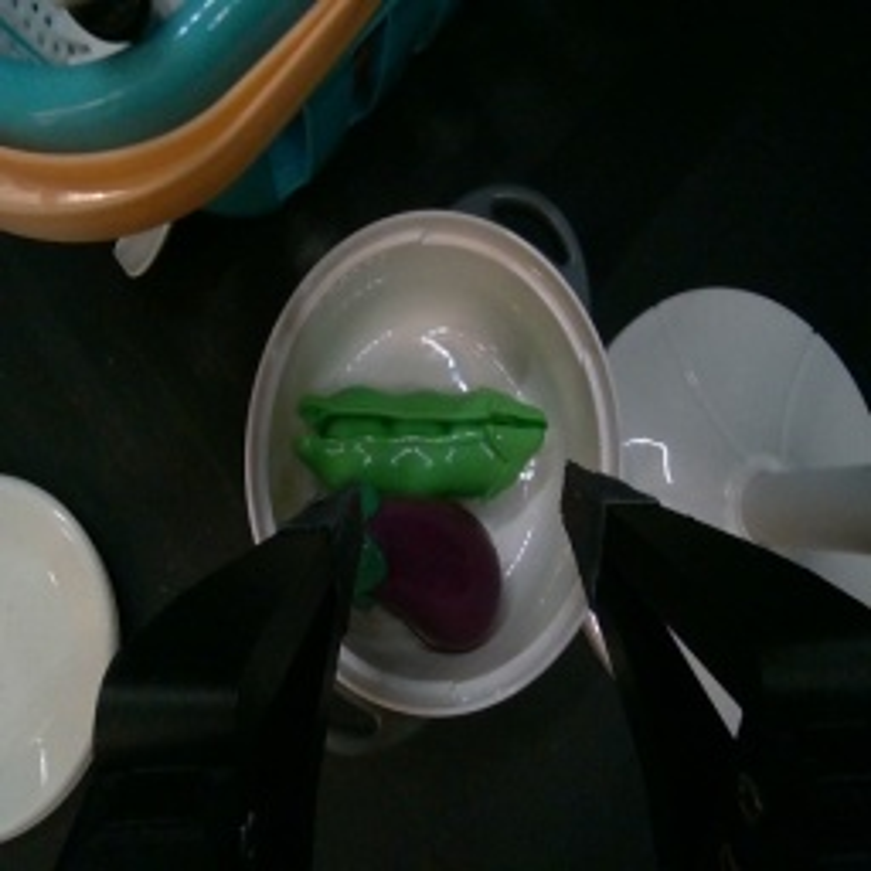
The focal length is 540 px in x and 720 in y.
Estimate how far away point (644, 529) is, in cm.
10.4
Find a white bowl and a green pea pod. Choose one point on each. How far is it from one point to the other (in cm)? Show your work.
White bowl: at (440, 301), depth ≈ 19.3 cm
Green pea pod: at (420, 444), depth ≈ 17.3 cm
Difference across the image ≈ 3.9 cm
Depth difference = 19.3 - 17.3 = 2.0 cm
Straight-line distance = √(difference across the image² + depth difference²) = √(3.9² + 2.0²) = 4.4 cm
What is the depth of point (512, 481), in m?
0.186
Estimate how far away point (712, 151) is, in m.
0.229
